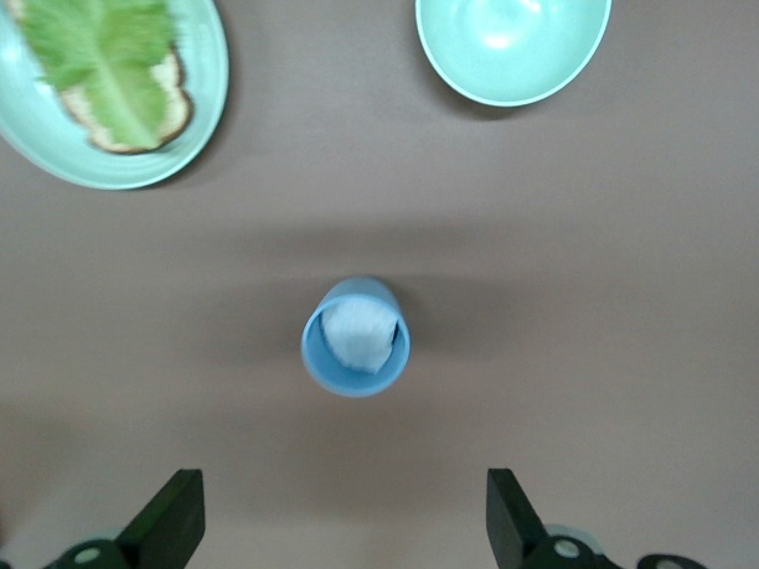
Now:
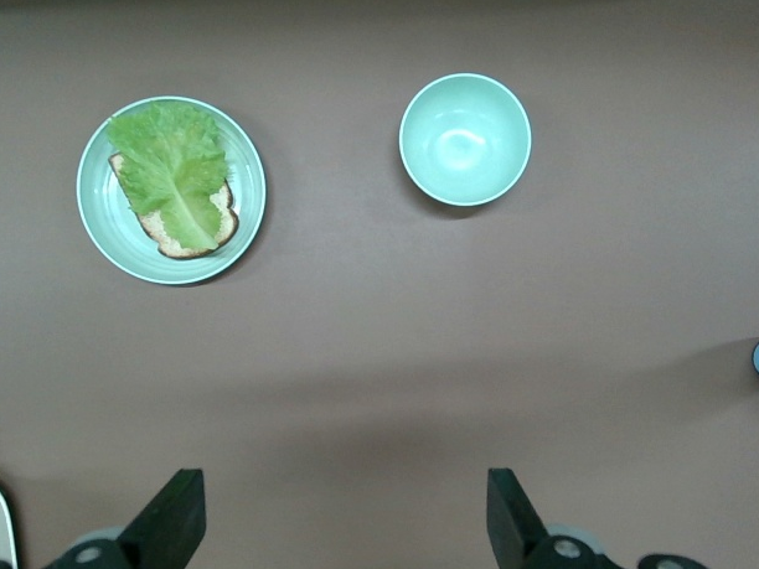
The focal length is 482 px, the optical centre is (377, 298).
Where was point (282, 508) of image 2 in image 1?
[253, 448]
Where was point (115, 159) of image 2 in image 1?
[12, 1]
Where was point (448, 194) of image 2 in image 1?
[478, 85]
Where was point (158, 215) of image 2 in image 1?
[80, 91]
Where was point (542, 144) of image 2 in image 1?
[621, 16]
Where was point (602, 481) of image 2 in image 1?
[615, 445]
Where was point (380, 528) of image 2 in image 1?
[360, 475]
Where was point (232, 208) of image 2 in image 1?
[184, 88]
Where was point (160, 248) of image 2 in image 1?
[91, 137]
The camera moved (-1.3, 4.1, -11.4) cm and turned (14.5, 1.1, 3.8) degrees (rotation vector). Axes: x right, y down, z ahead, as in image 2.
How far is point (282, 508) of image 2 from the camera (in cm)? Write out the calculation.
Same point in image 1: (253, 448)
Lens distortion: small
With the camera's turn undone = (253, 448) rotated by (-14.5, -1.1, -3.8) degrees = (243, 608)
Disparity in y = 608 - 508 = 100 px
Pixels from centre = 608 - 298 = 310 px
Depth = (focal length * move down - pixels from centre * move ahead) / disparity = (482 * 4.1 - 310 * (-11.4)) / 100 = (1976.2 - (-3534)) / 100 = 5510.2 / 100 = 55.1 cm
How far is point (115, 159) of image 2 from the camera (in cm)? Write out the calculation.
Same point in image 1: (12, 1)
Lens distortion: small
With the camera's turn undone = (12, 1) rotated by (-14.5, -1.1, -3.8) degrees = (23, 168)
Disparity in x = 23 - 115 = -92 px
Pixels from centre = 23 - 377 = -354 px
Depth = (focal length * move right - pixels from centre * move ahead) / disparity = (482 * (-1.3) - (-354) * (-11.4)) / (-92) = (-626.6 - 4035.6) / (-92) = -4662.2 / (-92) = 50.7 cm
